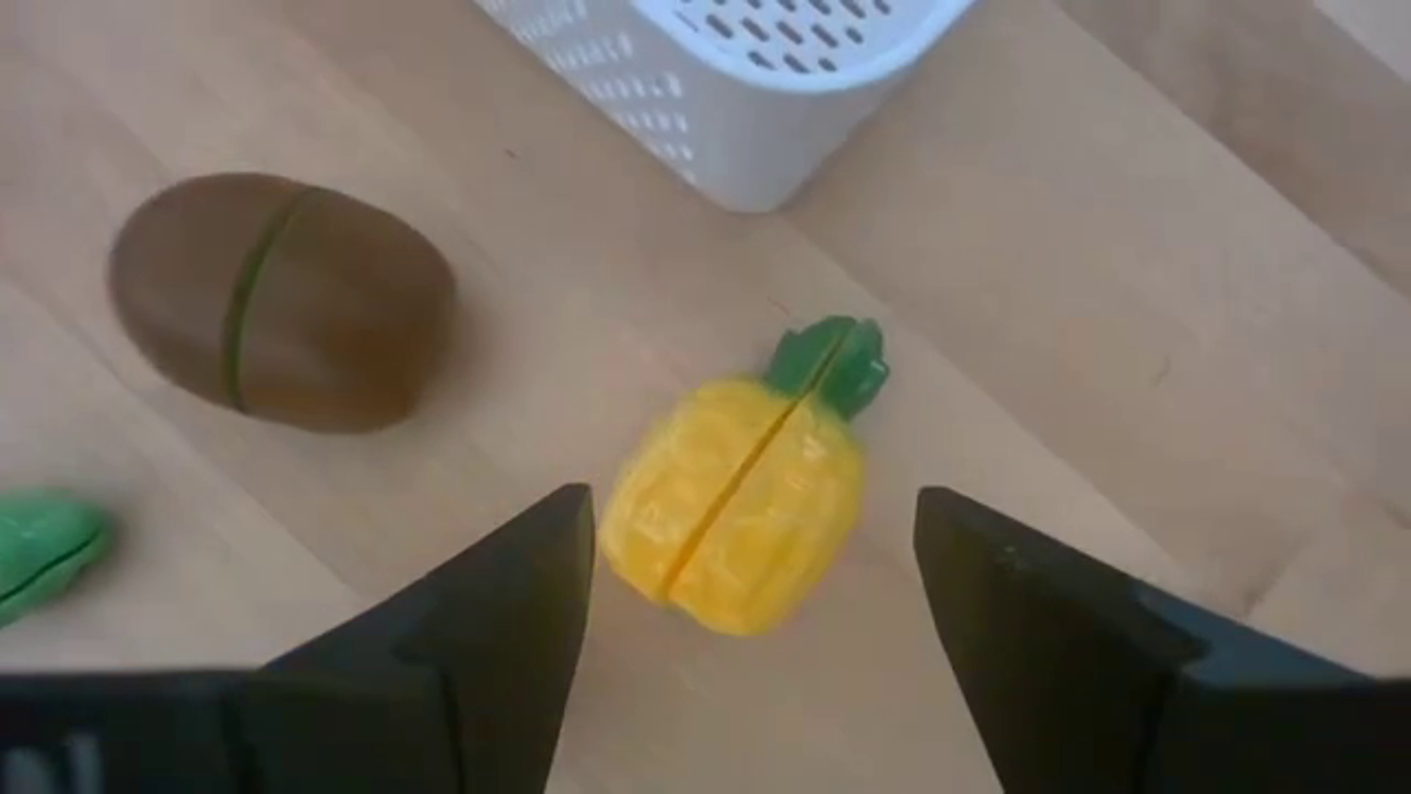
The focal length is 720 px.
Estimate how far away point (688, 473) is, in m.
0.146
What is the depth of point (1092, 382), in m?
0.187
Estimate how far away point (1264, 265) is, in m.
0.190
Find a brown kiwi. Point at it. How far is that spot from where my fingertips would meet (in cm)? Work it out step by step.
Where the fingertips would meet: at (773, 515), depth ≈ 10.9 cm
Brown kiwi: at (287, 303), depth ≈ 14.2 cm
Ahead = object depth - fingertip depth = 14.2 - 10.9 = 3.3 cm
Right of the fingertips ≈ -9.4 cm
Down from the fingertips ≈ -3.6 cm
Distance = sqrt(ahead^2 + right^2 + down^2) = sqrt(3.3^2 + (-9.4)^2 + (-3.6)^2) = 10.6 cm
